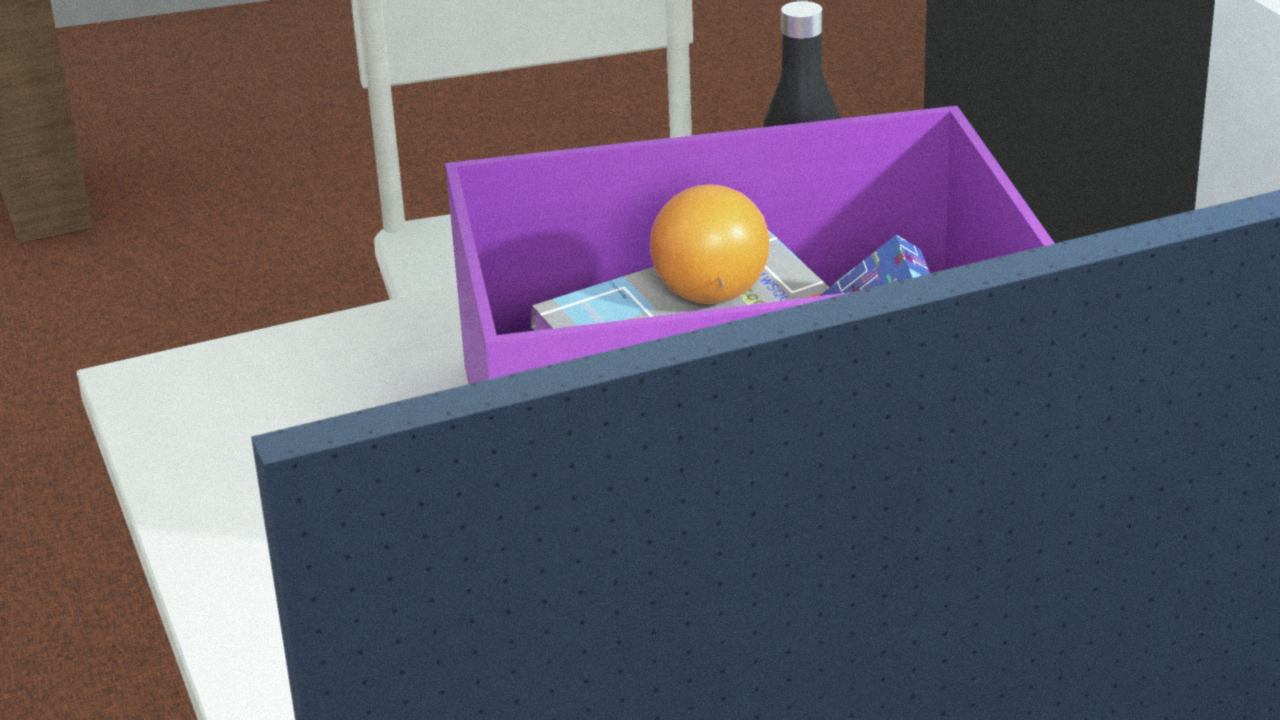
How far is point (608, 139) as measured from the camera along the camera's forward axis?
414.5cm

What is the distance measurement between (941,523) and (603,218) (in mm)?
772

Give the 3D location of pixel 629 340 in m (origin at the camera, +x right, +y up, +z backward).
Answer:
(-0.007, 0.012, -1.422)

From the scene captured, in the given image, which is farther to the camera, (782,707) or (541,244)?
(541,244)

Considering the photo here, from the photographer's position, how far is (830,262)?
1.714 metres

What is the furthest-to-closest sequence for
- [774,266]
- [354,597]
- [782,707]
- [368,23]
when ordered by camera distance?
1. [368,23]
2. [774,266]
3. [782,707]
4. [354,597]

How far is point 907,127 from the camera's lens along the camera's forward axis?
1.667 m

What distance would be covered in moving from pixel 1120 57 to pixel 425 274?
4.071ft

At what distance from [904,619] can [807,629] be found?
45mm

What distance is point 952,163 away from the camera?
1677 millimetres

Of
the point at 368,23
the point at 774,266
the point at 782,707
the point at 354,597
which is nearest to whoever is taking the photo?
the point at 354,597

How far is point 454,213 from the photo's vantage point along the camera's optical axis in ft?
5.206

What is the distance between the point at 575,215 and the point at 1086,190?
6.631 ft

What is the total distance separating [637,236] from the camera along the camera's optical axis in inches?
65.92

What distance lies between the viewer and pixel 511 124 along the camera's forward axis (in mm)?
4217

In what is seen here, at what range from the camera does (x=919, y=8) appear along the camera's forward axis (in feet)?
15.137

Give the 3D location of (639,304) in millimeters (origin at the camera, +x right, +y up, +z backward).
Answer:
(0, 39, -1578)

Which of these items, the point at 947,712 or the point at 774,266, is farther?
the point at 774,266

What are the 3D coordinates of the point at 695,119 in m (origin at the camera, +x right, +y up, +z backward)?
(0.103, 0.447, -4.203)

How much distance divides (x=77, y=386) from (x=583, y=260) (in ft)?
6.487

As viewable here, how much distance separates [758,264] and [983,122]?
6.894 ft

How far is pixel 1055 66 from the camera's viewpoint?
3393mm

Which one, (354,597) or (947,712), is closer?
(354,597)
